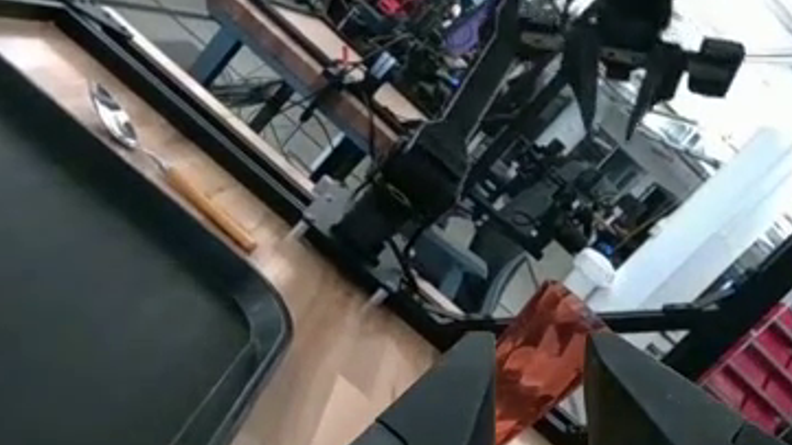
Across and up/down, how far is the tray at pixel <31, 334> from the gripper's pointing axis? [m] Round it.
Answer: Left 0.24 m, down 0.11 m
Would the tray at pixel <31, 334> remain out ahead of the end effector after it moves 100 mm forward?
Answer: Yes
